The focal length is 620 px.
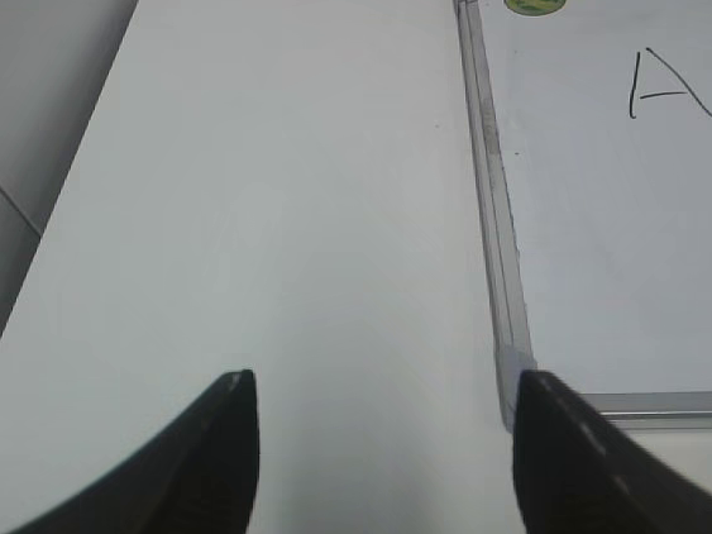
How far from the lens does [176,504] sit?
0.08 meters

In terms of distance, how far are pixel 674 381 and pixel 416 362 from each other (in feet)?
0.47

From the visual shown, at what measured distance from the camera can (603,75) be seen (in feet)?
1.63

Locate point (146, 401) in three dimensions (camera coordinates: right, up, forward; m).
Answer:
(-0.126, -0.081, 0.379)

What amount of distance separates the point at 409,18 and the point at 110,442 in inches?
17.22

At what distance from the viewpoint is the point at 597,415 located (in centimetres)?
9.8

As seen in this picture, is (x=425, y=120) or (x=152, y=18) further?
(x=152, y=18)

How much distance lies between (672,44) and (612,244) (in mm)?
219

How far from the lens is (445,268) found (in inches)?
16.14

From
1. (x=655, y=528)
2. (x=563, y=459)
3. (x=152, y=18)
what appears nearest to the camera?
(x=655, y=528)

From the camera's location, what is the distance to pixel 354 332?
0.39 metres

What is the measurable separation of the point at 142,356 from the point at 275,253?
0.11 meters

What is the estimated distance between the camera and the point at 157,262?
0.44 metres

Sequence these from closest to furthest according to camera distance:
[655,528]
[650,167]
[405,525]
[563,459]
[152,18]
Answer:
[655,528] < [563,459] < [405,525] < [650,167] < [152,18]

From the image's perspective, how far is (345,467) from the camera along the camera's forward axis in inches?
13.49

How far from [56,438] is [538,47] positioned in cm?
46.4

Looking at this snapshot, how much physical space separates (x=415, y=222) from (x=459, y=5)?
257mm

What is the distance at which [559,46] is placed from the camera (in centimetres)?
52.5

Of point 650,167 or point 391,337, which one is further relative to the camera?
point 650,167

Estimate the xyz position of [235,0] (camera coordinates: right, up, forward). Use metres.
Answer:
(-0.121, 0.269, 0.627)

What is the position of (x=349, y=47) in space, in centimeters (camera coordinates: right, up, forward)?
(-0.6, 19.9, 56.2)

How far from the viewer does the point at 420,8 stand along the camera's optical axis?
0.58 meters
